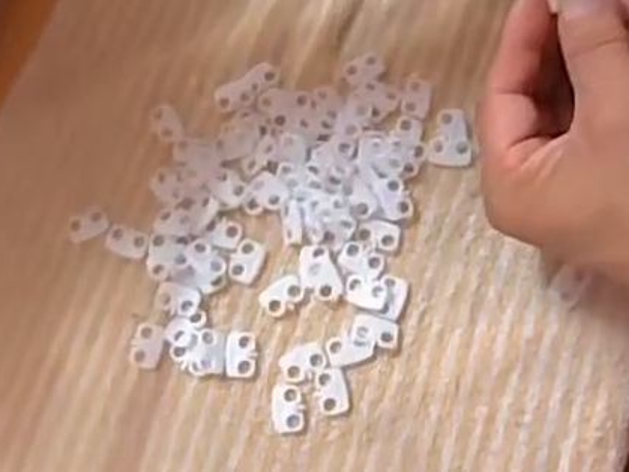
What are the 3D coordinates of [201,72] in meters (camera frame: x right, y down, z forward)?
(-0.051, -0.073, 0.377)

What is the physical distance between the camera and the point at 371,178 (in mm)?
357

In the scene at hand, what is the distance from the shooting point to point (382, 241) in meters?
0.352

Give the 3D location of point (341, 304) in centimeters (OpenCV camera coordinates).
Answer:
(1.1, 2.8, 34.6)

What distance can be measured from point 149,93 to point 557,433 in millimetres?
225

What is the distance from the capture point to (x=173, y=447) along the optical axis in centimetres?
33.4

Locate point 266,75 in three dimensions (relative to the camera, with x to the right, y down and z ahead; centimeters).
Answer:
(-2.2, -7.2, 37.7)

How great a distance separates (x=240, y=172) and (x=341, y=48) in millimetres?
76

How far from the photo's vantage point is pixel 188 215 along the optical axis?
35.7 cm

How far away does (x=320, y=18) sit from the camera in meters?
0.384

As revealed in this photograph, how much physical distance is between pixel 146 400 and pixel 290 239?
8.9 centimetres

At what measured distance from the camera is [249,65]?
38.2cm

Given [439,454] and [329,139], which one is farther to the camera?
[329,139]

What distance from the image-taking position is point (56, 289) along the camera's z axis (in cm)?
35.7

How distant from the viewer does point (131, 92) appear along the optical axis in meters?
0.378

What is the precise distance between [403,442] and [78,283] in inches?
5.92

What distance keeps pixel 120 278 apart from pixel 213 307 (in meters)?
0.042

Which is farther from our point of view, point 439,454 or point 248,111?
point 248,111

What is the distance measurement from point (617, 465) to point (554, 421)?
1.11 inches

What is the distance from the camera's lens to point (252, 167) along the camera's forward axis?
36.1cm
